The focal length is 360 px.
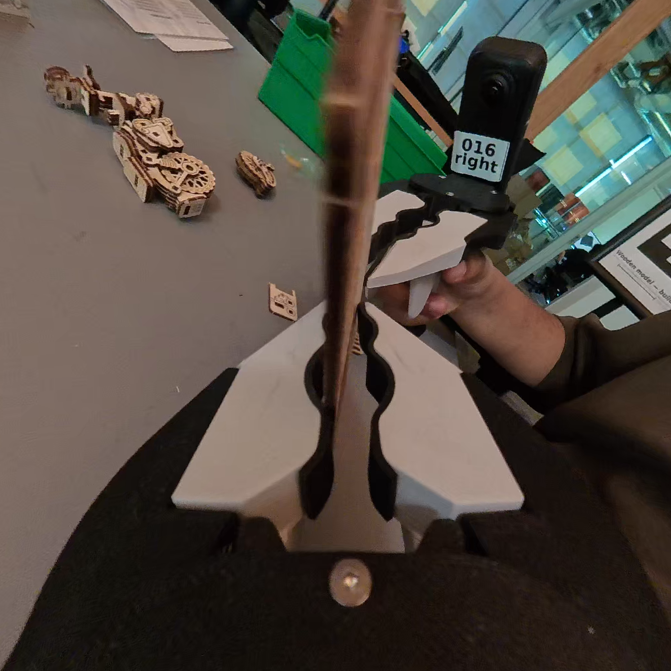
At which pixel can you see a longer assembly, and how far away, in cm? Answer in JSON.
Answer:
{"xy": [97, 95], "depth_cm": 22.8}

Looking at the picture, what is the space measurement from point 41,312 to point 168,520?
137mm

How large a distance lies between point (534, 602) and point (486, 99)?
265 mm

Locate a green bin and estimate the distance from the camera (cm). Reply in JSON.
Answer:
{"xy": [298, 91], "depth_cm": 44.9}

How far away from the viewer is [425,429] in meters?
0.08

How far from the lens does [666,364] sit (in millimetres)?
297

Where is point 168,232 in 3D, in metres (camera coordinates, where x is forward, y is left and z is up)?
(0.230, 0.102, 0.063)

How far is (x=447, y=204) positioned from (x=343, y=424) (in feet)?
0.52

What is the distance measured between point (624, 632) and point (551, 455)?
0.095 feet

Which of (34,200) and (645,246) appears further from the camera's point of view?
(645,246)

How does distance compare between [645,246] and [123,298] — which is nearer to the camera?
[123,298]

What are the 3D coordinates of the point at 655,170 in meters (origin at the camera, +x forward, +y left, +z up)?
(3.007, -2.810, 1.443)

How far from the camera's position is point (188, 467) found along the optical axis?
0.07m

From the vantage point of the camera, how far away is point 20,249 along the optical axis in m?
0.17

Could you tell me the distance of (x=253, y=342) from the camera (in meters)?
0.22

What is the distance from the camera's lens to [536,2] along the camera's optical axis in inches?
189.00

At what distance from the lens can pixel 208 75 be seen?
409 mm

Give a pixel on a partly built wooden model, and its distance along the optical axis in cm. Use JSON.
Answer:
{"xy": [163, 165], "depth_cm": 23.0}

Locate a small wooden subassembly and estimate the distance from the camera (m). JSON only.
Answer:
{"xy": [256, 172], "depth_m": 0.314}

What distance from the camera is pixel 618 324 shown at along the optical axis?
2520 mm

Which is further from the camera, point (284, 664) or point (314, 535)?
point (314, 535)
